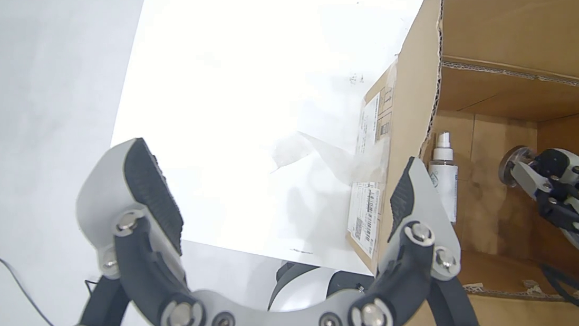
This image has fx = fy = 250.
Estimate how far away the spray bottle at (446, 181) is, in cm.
36.6
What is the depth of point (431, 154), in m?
0.396
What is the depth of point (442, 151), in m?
0.374
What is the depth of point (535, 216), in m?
0.375
